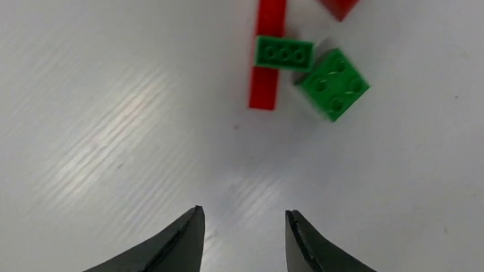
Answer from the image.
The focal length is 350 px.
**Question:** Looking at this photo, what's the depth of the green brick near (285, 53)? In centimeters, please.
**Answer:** 18.7 cm or so.

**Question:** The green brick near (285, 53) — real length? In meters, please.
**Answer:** Estimated 0.031 m.

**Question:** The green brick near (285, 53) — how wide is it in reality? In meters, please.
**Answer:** Probably around 0.015 m.

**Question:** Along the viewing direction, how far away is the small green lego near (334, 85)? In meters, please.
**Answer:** About 0.205 m.

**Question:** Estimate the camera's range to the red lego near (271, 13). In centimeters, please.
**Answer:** Looks like 19.1 cm.

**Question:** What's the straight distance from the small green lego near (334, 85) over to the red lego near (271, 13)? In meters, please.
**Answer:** My estimate is 0.054 m.

